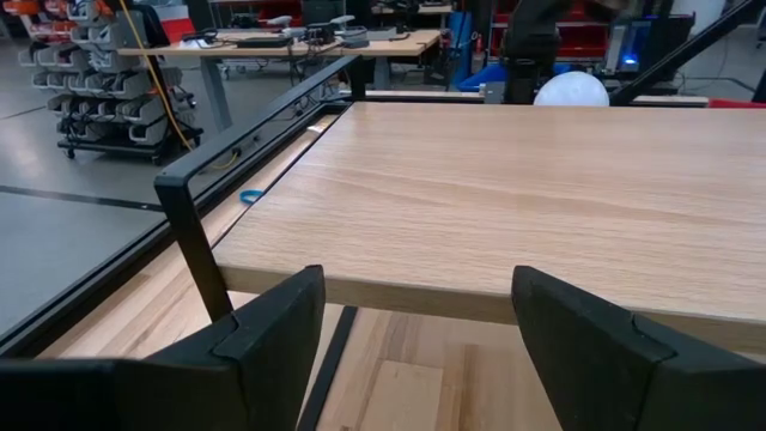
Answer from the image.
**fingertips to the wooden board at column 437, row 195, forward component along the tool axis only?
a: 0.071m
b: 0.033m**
a

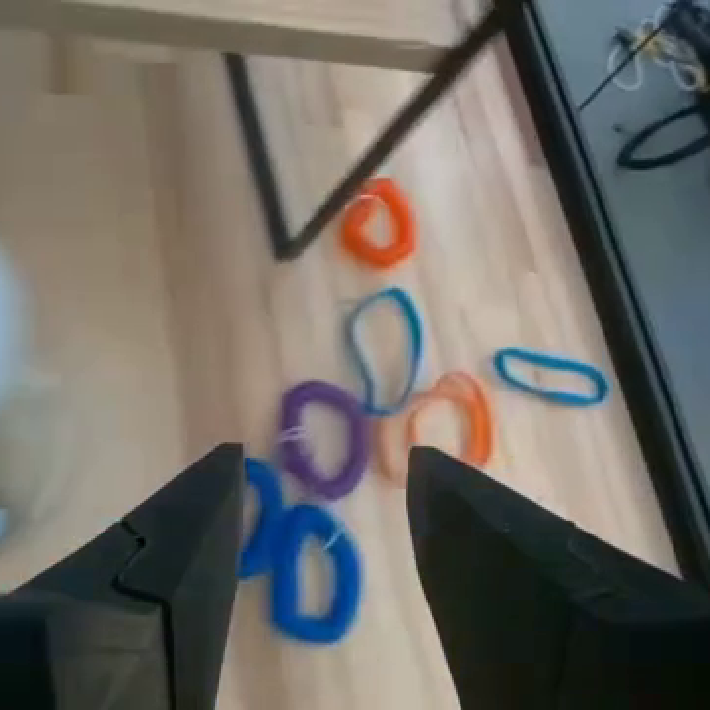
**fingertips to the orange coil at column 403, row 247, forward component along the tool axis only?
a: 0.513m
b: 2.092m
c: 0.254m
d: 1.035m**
c

